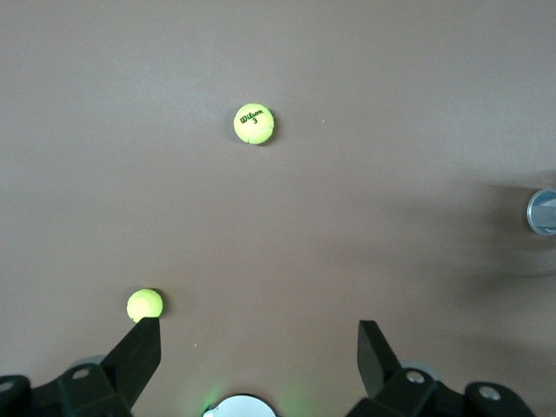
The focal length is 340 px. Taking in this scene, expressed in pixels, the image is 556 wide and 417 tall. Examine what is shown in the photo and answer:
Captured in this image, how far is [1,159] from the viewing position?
26.65 inches

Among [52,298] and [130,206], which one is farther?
[52,298]

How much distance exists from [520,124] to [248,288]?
58.9cm

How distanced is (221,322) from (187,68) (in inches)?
20.06

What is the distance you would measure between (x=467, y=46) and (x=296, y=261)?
0.490 meters

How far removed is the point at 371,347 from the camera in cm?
12.7

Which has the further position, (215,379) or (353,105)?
(215,379)

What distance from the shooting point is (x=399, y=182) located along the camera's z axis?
2.051ft

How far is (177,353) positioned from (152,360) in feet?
2.170

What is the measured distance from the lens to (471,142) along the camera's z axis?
60.1 centimetres

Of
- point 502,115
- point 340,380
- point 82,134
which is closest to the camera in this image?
point 502,115

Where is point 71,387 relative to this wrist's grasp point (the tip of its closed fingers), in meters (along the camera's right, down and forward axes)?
(-0.055, -0.008, -0.060)

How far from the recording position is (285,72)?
0.603 meters

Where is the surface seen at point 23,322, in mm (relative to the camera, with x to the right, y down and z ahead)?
(-578, 248, 749)

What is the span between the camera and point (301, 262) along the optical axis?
2.200 ft

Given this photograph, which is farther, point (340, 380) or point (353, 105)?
point (340, 380)

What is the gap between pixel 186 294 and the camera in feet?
2.313

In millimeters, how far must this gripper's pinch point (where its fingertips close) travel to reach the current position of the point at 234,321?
576

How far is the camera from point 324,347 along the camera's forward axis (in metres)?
0.703

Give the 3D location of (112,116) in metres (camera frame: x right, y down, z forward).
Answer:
(-0.323, -0.183, 0.642)

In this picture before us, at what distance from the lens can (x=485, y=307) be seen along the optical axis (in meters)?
0.659

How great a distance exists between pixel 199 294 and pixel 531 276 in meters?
0.655

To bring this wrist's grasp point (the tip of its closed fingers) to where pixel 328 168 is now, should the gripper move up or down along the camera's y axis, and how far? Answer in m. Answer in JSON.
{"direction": "up", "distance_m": 0.143}

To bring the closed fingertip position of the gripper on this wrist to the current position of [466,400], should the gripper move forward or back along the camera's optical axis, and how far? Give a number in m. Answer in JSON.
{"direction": "back", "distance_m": 0.064}

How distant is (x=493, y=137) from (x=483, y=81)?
0.327ft

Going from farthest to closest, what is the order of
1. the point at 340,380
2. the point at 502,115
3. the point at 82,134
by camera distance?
1. the point at 340,380
2. the point at 82,134
3. the point at 502,115

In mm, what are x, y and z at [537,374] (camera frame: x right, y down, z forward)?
(520, 330, 678)
